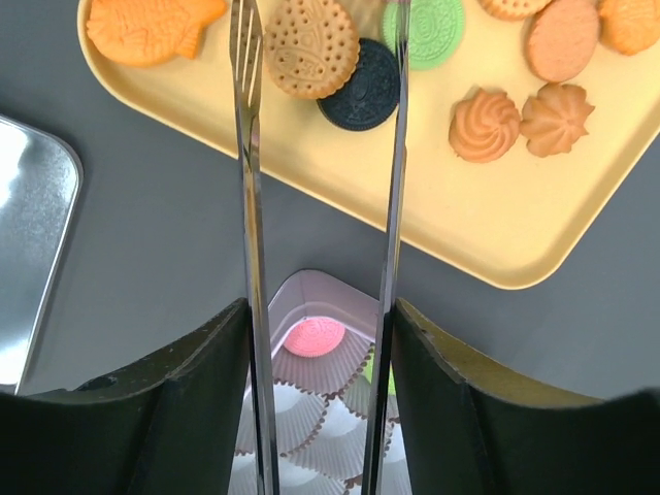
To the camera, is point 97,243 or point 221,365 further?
point 97,243

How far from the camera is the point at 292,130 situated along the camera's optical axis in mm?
226

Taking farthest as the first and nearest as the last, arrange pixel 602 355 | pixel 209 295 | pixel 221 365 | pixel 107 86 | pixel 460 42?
pixel 602 355
pixel 209 295
pixel 460 42
pixel 107 86
pixel 221 365

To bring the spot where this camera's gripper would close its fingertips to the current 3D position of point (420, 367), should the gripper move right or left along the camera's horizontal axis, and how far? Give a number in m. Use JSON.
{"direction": "right", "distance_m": 0.027}

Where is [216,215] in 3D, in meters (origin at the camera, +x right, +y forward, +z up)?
(-0.068, 0.240, 0.021)

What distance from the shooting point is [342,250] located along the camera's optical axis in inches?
10.18

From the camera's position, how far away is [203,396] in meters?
0.088

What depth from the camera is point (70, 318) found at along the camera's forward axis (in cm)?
25.2

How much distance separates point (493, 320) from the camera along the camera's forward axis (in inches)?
11.57

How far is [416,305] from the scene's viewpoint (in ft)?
0.921

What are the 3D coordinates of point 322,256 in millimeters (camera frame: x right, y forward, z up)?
(-5, 258, -3)

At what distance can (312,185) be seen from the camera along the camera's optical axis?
0.773 ft

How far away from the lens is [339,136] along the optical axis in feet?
0.757

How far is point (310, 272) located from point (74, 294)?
0.146 m

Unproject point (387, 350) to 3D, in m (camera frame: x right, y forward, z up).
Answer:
(0.020, 0.143, -0.035)

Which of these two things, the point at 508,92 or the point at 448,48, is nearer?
the point at 448,48

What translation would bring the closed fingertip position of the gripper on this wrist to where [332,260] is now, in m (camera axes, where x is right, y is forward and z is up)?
(0.005, 0.111, 0.014)

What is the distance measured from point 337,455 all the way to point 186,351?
234mm

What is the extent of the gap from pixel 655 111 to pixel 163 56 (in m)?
0.284

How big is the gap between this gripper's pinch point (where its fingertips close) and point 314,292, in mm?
84

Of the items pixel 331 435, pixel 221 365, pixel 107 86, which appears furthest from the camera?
pixel 331 435

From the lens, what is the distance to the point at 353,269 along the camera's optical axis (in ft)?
0.868

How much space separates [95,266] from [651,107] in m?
0.354

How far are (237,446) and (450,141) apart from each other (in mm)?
236

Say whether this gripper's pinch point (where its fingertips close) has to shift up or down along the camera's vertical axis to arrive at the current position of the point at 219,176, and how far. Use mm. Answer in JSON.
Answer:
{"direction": "up", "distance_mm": 63}

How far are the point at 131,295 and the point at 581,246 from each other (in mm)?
303
